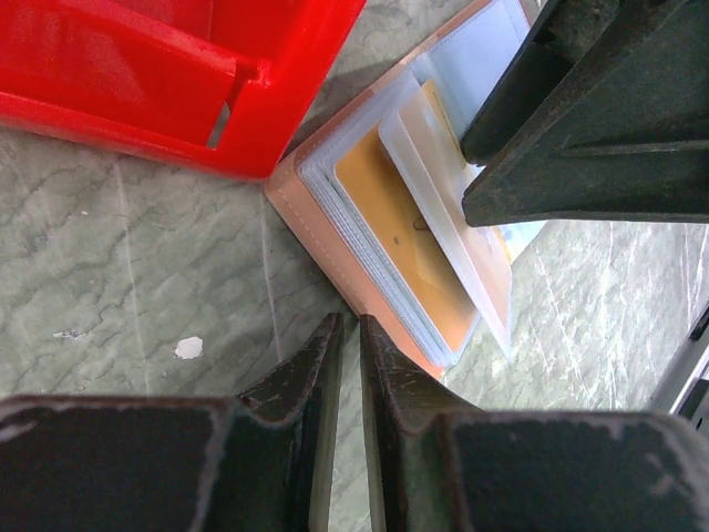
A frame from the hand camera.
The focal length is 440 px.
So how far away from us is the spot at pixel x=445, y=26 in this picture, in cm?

about 18 centimeters

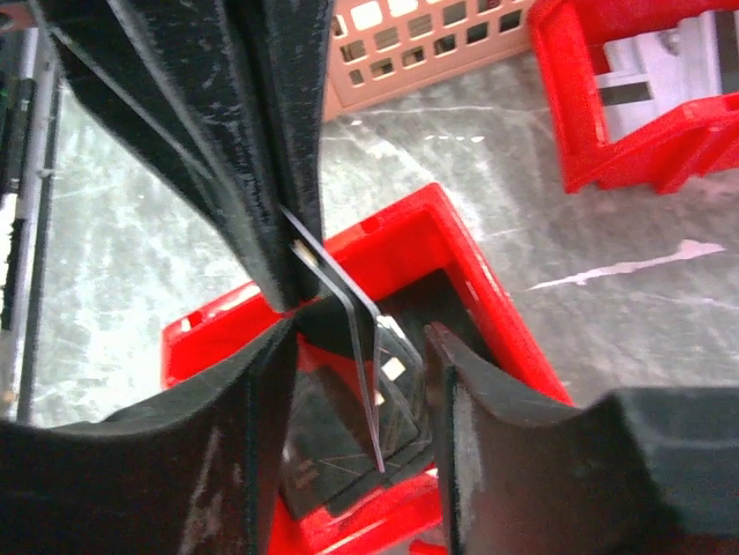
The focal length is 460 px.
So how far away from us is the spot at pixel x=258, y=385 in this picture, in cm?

about 10 centimeters

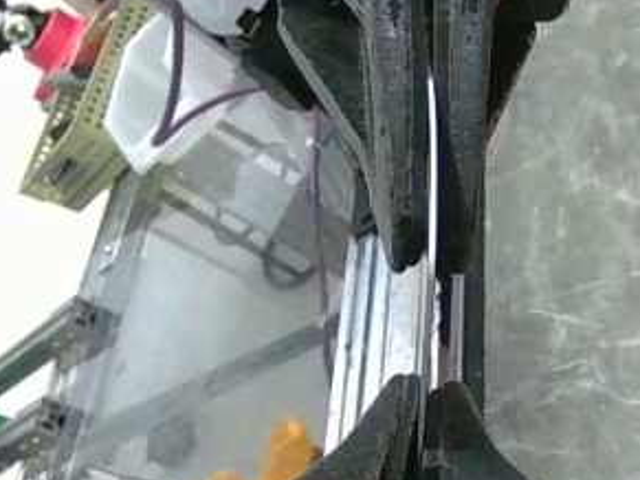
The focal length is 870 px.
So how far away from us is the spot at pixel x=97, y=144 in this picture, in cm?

about 108 centimeters

